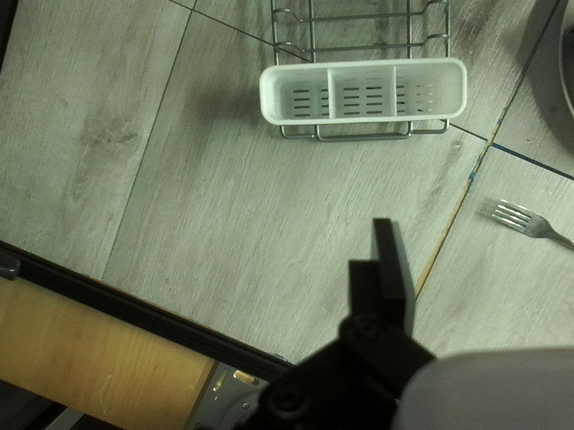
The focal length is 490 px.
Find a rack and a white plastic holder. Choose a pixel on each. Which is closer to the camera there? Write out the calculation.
Rack: at (310, 51), depth ≈ 46.6 cm
White plastic holder: at (392, 90), depth ≈ 38.6 cm
Depths: 38.6 < 46.6
Closer: white plastic holder
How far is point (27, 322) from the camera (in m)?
0.549
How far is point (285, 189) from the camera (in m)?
0.499
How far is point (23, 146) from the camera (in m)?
0.505
